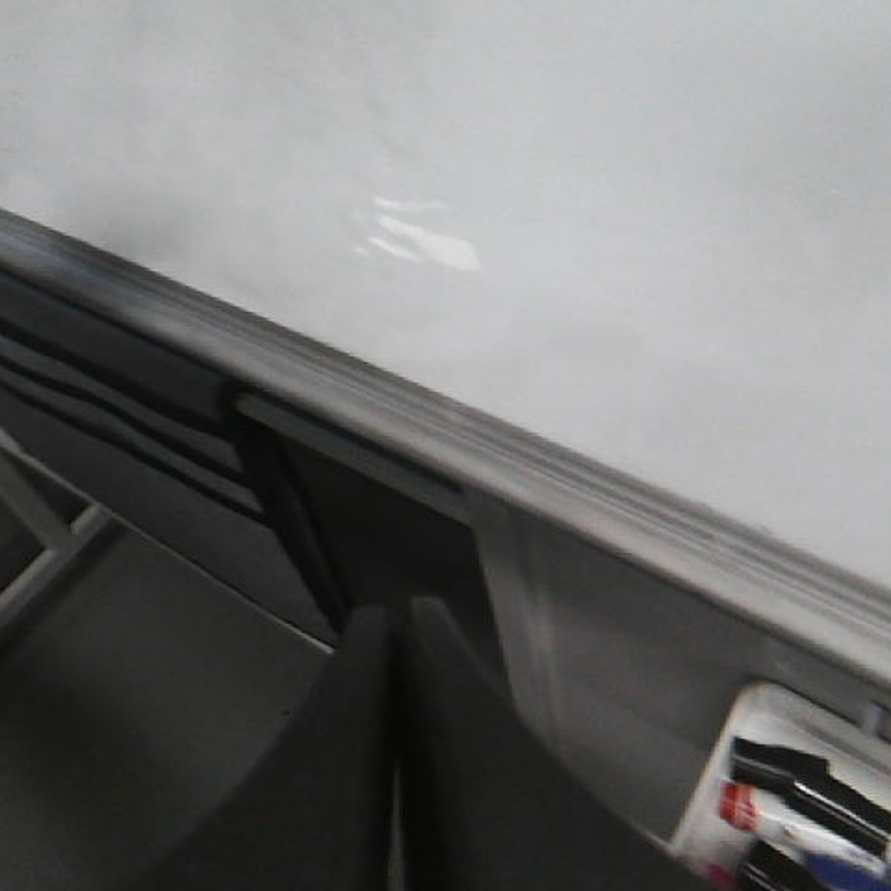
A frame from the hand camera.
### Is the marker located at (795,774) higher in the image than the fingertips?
No.

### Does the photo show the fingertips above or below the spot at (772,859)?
In the photo, the fingertips are above the spot at (772,859).

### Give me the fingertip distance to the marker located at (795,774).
Looks like 25.2 cm.

